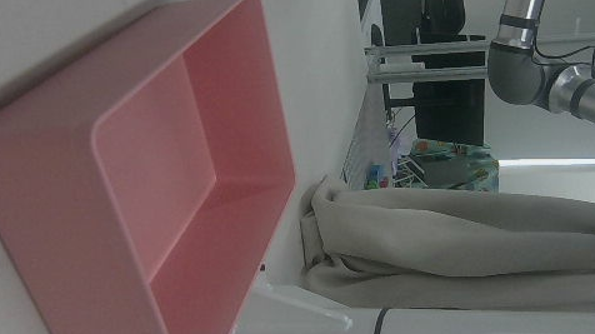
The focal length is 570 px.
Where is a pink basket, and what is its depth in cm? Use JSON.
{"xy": [25, 234], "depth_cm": 36.7}
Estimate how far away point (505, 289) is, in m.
1.025
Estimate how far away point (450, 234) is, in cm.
103.1
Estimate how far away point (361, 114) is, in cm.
173.7
